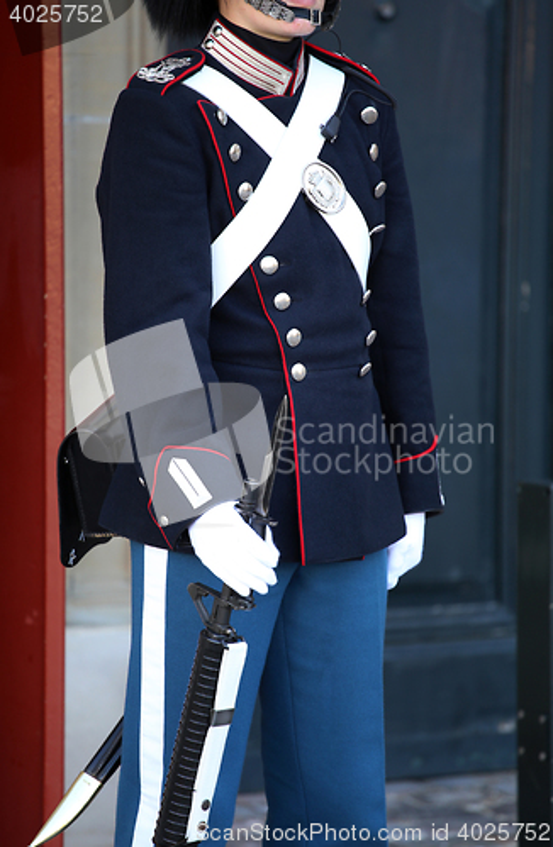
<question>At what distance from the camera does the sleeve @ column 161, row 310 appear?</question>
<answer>Around 1.97m</answer>
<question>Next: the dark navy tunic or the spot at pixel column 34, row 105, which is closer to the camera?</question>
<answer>The dark navy tunic</answer>
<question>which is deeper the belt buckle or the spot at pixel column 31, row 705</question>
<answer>The spot at pixel column 31, row 705</answer>
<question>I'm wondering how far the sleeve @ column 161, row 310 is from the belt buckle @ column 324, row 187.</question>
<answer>Around 0.31m</answer>
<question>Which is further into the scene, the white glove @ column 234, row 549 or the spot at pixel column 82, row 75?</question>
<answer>The spot at pixel column 82, row 75</answer>
